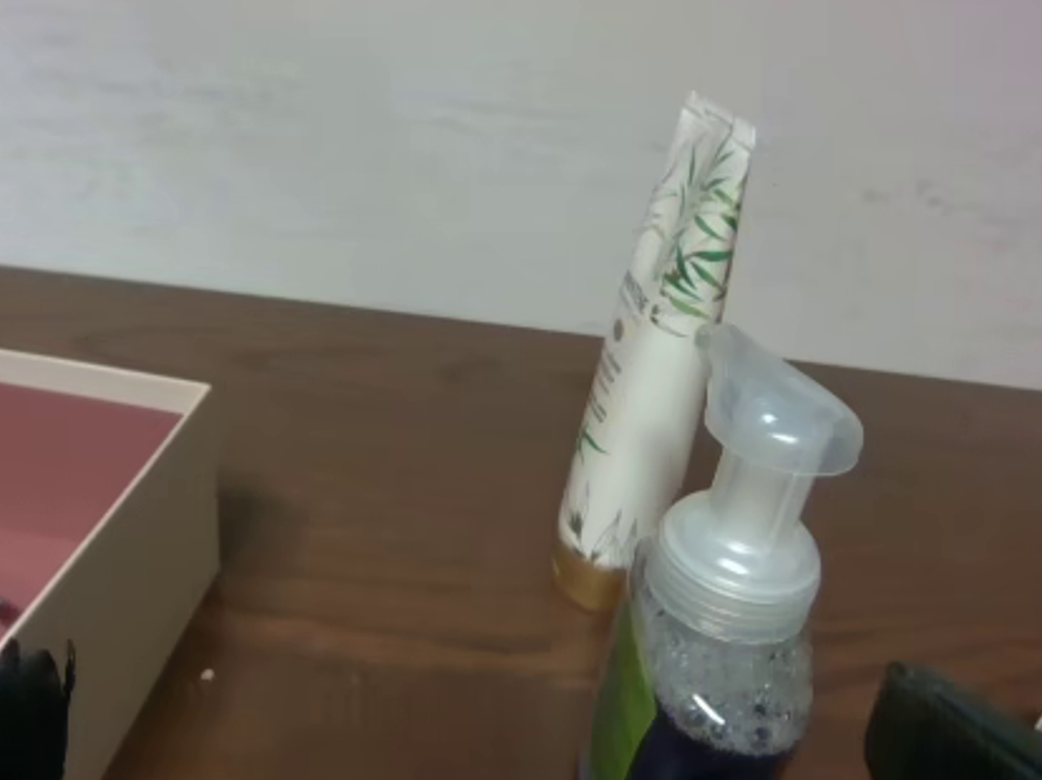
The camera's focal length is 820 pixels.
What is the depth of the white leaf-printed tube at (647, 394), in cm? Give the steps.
Physical span ≈ 20.4 cm
Opposite edges: (587, 607), (727, 113)
Apparent span = √((727 - 587)² + (607 - 113)²) = 513 px
Depth = focal length × physical span / apparent span = 820 × 20.4 / 513 = 32.6 cm
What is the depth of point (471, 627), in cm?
34.2
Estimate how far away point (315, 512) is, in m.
0.40
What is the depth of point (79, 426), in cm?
32.1
